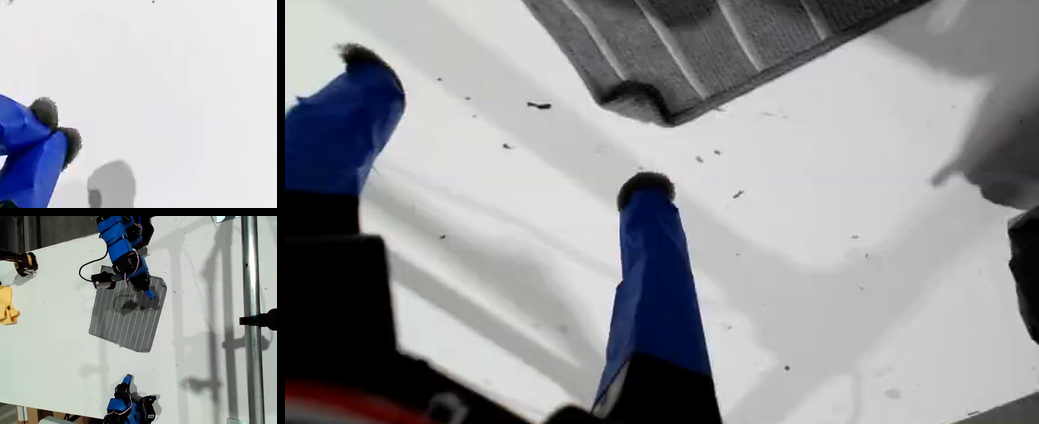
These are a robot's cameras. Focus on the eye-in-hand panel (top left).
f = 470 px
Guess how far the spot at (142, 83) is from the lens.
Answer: About 160mm.
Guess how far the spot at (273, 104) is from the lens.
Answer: About 128mm.
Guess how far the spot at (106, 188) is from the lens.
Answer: About 159mm.
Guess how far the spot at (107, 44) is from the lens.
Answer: About 177mm.
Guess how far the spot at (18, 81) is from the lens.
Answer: About 210mm.
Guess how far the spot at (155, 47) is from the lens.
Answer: About 160mm.
